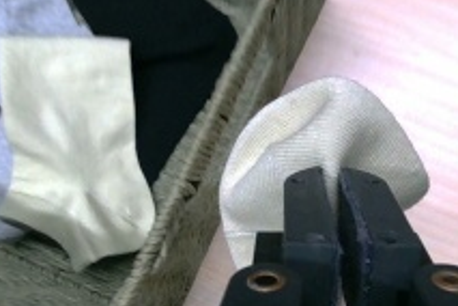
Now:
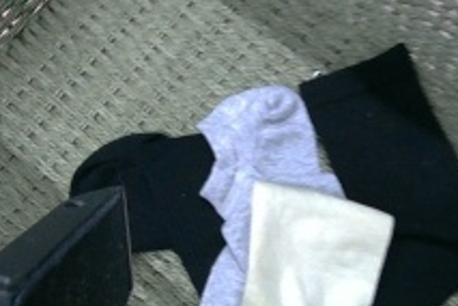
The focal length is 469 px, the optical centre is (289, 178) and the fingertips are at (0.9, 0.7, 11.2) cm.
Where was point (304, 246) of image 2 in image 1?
[57, 82]
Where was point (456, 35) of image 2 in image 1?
out of view
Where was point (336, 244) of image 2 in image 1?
[85, 74]
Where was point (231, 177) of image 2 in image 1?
out of view
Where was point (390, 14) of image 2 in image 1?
out of view
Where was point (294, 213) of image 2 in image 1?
[39, 56]
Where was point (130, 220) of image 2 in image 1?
out of view
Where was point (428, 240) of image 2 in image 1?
[176, 58]
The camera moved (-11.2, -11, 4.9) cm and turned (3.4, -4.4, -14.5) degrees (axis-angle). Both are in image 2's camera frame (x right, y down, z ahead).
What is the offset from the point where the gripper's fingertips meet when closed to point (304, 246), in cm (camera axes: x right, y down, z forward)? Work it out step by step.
Match in image 1: (57, 82)
Lens distortion: small
Corrected for the turn = (57, 82) rotated by (-3.4, 4.4, 14.5) degrees = (129, 65)
Disparity in y = 65 - 246 = -181 px
Pixels from centre = 65 - 178 = -113 px
Depth = (focal length * move down - pixels from centre * move ahead) / disparity = (469 * (-11) - (-113) * 4.9) / (-181) = (-5159 - (-553.7)) / (-181) = -4605.3 / (-181) = 25.4 cm
Right of the camera = (x - centre x) * depth / focal length = (304 - 289) * 25.4 / 469 = 0.8 cm
Down from the camera = (y - centre y) * depth / focal length = (246 - 178) * 25.4 / 469 = 3.7 cm
From the fingertips = (right, down, depth) - fingertips = (0.8, 3.7, 25.4) - (0.9, 0.7, 11.2) = (-0.1, 3.0, 14.2) cm
Would the fingertips close on that exact spot? no
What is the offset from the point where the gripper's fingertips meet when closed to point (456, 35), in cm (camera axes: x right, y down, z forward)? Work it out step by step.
Match in image 1: out of view, so can't triangulate
Depth by eye: about 25.0 cm
Right of the camera = (x - centre x) * depth / focal length = (456 - 289) * 25.0 / 469 = 8.9 cm
Down from the camera = (y - centre y) * depth / focal length = (35 - 178) * 25.0 / 469 = -7.6 cm
From the fingertips = (right, down, depth) - fingertips = (8.9, -7.6, 25.0) - (0.9, 0.7, 11.2) = (8.0, -8.3, 13.8) cm
Would the fingertips close on that exact spot? no
